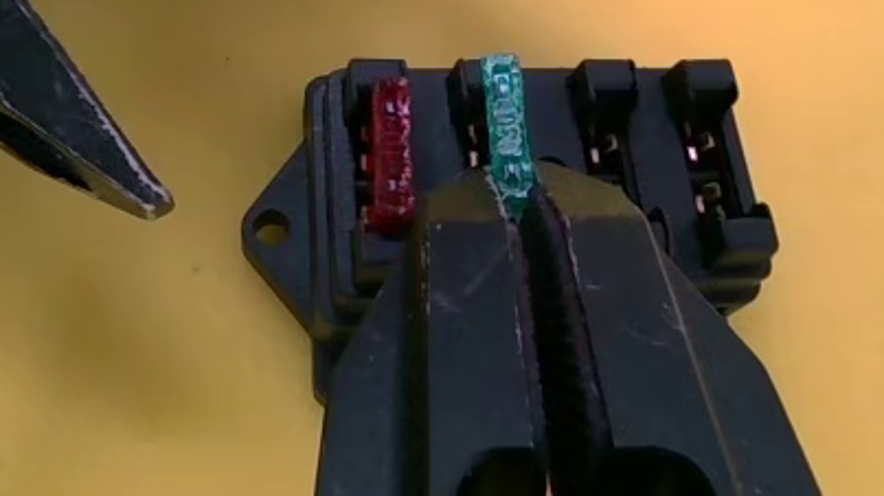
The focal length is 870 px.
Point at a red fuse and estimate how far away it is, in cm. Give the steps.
Position in the image: (389, 128)
Opposite edges: (391, 77), (391, 235)
Size in pixels = 235 - 77 = 158 px
Physical size: about 2.4 cm
Distance from the camera = focal length * physical size / size in pixels = 870 * 2.4 / 158 = 13.2 cm
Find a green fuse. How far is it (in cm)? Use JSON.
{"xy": [512, 165], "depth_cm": 10.4}
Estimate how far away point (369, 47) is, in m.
0.159
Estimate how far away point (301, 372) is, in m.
0.132
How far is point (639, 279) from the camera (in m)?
0.071
